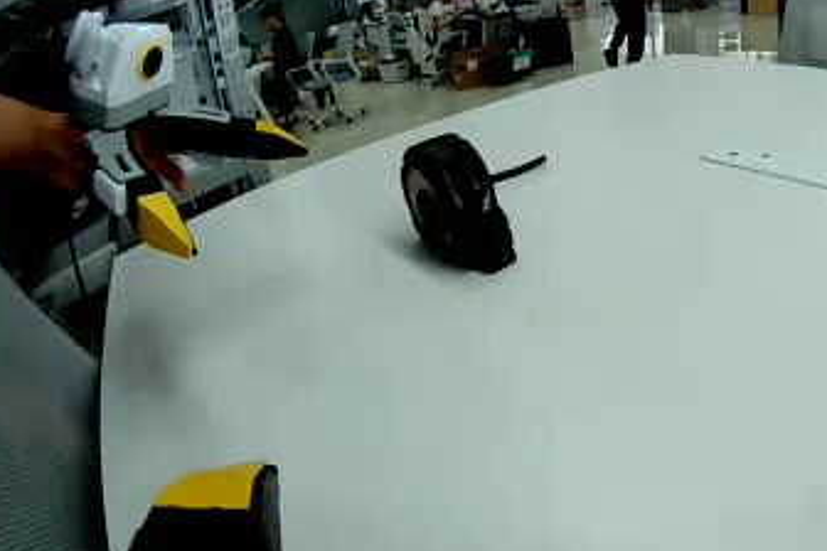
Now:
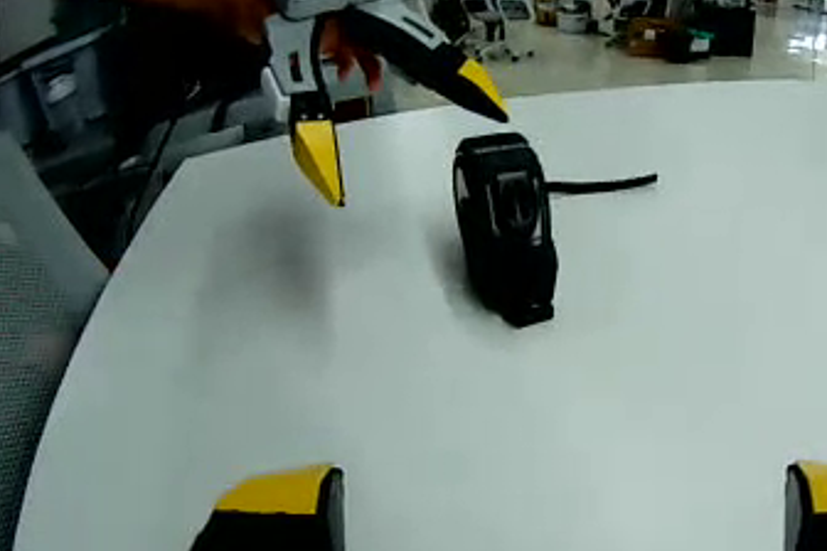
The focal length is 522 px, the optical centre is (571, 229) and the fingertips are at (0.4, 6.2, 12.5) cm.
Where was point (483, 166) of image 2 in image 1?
[435, 159]
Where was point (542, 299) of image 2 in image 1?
[505, 248]
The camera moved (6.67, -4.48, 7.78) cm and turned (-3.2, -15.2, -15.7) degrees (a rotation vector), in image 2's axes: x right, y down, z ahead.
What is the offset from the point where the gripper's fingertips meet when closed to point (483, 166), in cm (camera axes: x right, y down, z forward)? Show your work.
Same point in image 1: (435, 159)
Lens distortion: small
Without the rotation = (435, 159) rotated by (3.2, 15.2, 15.7) degrees = (601, 117)
Parallax in x = 601 − 483 = 118 px
Pixels from centre = 601 − 571 = 30 px
Depth = (focal length × move right − pixels from centre × move ahead) / parallax = (522 × 6.67 − 30 × 7.78) / 118 = (3481.74 − 233.4) / 118 = 3248.34 / 118 = 27.5 cm
Right of the camera = (x − centre x) × depth / focal length = (483 − 571) × 27.5 / 522 = -4.6 cm
Down from the camera = (y − centre y) × depth / focal length = (166 − 229) × 27.5 / 522 = -3.3 cm
From the fingertips = (right, down, depth) − fingertips = (-4.6, -3.3, 27.5) − (0.4, 6.2, 12.5) = (-5.0, -9.5, 15.0) cm
Would the fingertips close on that exact spot? no
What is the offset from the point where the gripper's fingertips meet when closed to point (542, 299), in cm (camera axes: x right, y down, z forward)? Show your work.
Same point in image 1: (505, 248)
Lens distortion: small
Without the rotation = (505, 248) rotated by (3.2, 15.2, 15.7) degrees = (644, 219)
Parallax in x = 644 − 542 = 102 px
Pixels from centre = 644 − 571 = 73 px
Depth = (focal length × move right − pixels from centre × move ahead) / parallax = (522 × 6.67 − 73 × 7.78) / 102 = (3481.74 − 567.94) / 102 = 2913.8 / 102 = 28.6 cm
Right of the camera = (x − centre x) × depth / focal length = (542 − 571) × 28.6 / 522 = -1.6 cm
Down from the camera = (y − centre y) × depth / focal length = (299 − 229) × 28.6 / 522 = 3.8 cm
From the fingertips = (right, down, depth) − fingertips = (-1.6, 3.8, 28.6) − (0.4, 6.2, 12.5) = (-2.0, -2.4, 16.1) cm
Would the fingertips close on that exact spot? no
